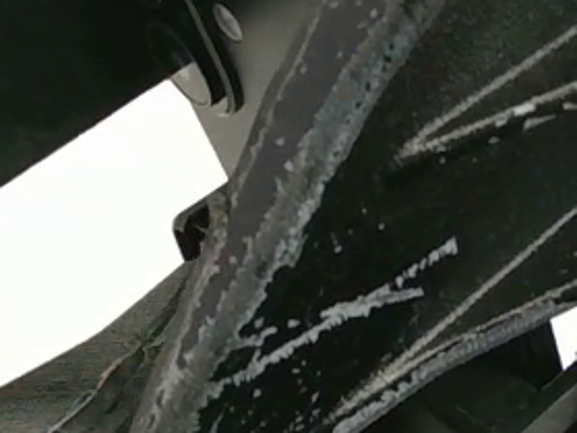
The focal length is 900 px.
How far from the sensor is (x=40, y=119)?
0.149 metres

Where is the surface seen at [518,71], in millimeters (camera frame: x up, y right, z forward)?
(15, 24, 91)

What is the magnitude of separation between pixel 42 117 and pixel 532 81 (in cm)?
8.6

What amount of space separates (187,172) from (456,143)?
33.4cm

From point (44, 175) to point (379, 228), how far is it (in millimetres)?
339

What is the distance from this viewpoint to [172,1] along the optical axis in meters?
0.130

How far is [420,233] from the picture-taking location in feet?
0.304

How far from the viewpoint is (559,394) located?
0.110 m

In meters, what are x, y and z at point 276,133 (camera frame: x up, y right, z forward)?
(0.007, -0.001, 0.082)

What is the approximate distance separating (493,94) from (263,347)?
34mm

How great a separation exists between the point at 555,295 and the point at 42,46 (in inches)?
3.44

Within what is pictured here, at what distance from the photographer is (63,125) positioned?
0.151m

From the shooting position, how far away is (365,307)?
0.302ft

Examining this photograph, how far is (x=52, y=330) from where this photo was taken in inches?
14.35

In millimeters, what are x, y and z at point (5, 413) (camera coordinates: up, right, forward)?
(-19, -26, 92)

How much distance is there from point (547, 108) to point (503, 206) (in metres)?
0.012

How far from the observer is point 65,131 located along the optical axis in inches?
5.98

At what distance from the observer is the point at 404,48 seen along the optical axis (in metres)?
0.079
